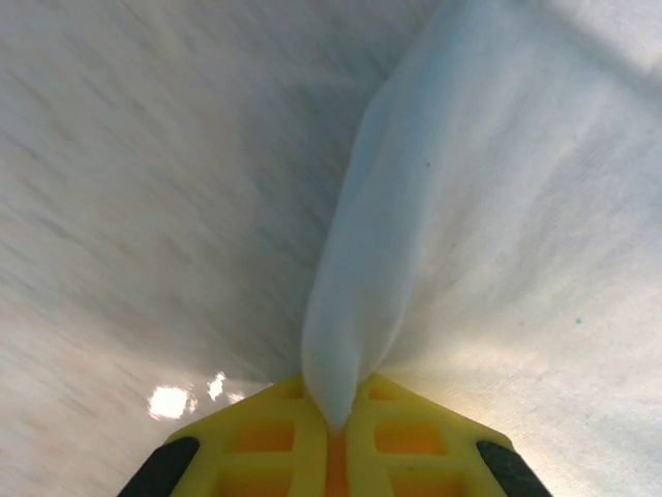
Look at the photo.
### From where this photo was taken, how far away is the spot at pixel (x=190, y=231) in centimetres?
8.8cm

### Estimate depth: the spot at pixel (x=130, y=416). (in centimetres)
9.9cm

### Out of the spot at pixel (x=338, y=383) and the spot at pixel (x=617, y=405), which one is the farther away?
The spot at pixel (x=617, y=405)

### The spot at pixel (x=595, y=263) is how far from the camera in centimetres?
9.3cm

